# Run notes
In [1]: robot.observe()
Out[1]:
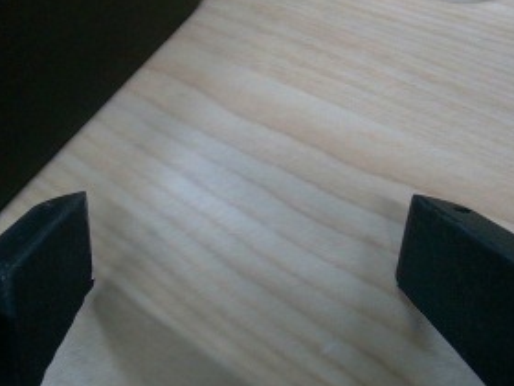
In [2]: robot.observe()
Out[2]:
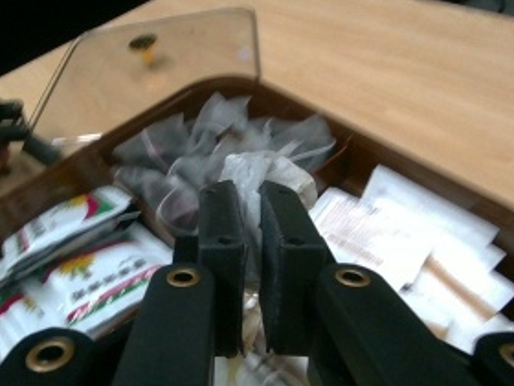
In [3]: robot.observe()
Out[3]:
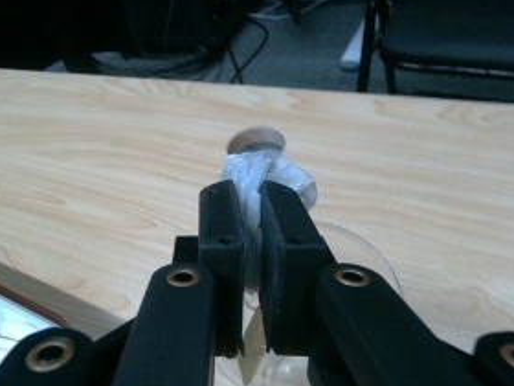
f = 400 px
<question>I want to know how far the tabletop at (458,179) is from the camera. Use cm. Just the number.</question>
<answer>28.9</answer>
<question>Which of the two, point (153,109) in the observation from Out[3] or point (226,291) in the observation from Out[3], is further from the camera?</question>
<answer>point (153,109) in the observation from Out[3]</answer>
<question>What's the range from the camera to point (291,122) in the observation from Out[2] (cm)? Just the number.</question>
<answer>28.0</answer>
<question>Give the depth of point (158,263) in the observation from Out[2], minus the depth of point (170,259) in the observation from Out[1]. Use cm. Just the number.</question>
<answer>11.1</answer>
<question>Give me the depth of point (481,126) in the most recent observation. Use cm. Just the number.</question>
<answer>32.1</answer>
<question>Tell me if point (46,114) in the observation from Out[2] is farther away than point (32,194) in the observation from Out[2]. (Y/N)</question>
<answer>Y</answer>
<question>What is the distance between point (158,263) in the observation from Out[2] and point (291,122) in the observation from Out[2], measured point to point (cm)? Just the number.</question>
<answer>13.3</answer>
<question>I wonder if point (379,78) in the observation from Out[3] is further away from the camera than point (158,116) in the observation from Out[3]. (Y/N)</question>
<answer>Y</answer>
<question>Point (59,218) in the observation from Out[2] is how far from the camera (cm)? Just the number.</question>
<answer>24.0</answer>
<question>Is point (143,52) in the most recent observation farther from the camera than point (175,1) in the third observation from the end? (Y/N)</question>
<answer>Y</answer>
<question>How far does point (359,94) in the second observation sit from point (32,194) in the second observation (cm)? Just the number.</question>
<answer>28.7</answer>
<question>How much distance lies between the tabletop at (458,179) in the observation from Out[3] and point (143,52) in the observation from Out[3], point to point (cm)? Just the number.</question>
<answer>141.9</answer>
